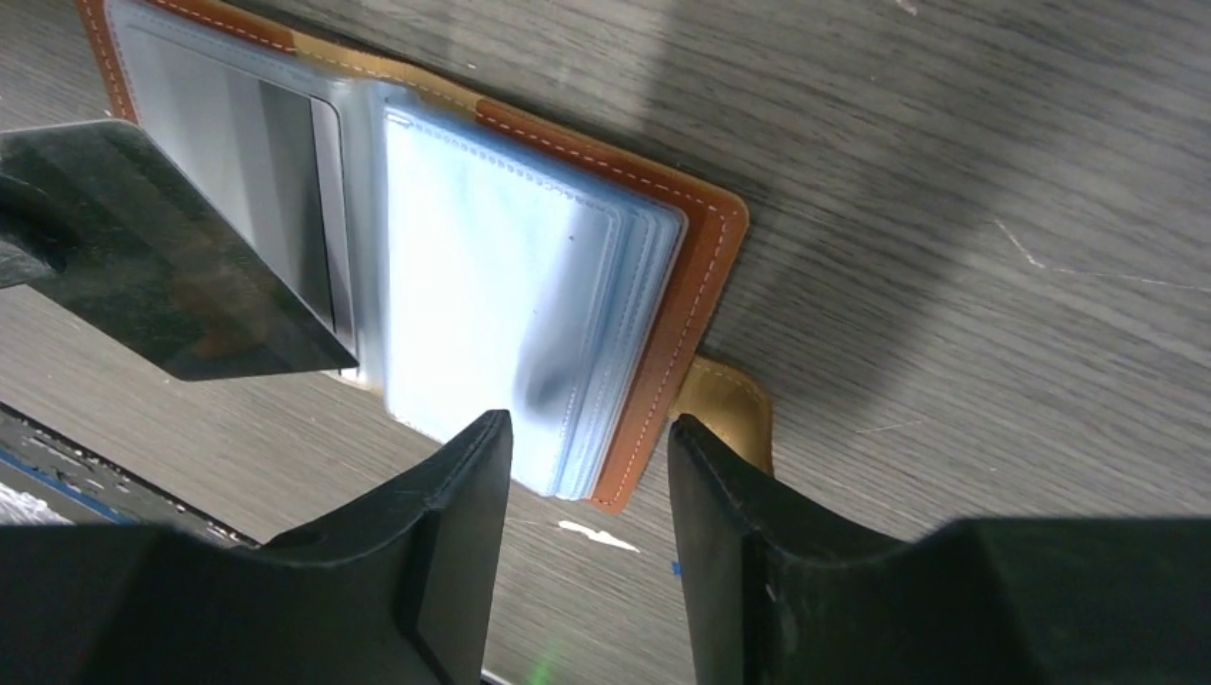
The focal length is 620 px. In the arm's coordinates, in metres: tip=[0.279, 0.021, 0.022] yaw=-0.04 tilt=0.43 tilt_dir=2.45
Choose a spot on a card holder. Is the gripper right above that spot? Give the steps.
Card holder: pixel (514, 277)
Where the gripper would land: (586, 423)
Error right in the picture ~ -0.016 m
Error up in the picture ~ 0.037 m
Picture right, in the arm's axes = (cos(yaw), sin(yaw)) = (cos(-0.04), sin(-0.04)) = (0.999, -0.040)
Picture up, in the arm's axes = (-sin(yaw), cos(yaw)) = (0.040, 0.999)
Move = error right * picture right + error up * picture up = -0.016 * (0.999, -0.040) + 0.037 * (0.040, 0.999) = (-0.015, 0.038) m
Goal = tip + move = (0.279, 0.021) + (-0.015, 0.038) = (0.264, 0.059) m
Distance to move = sqrt((-0.015)**2 + 0.038**2) = 0.041 m
Lined up (within 0.02 m)? 0.041 >= 0.02, so no
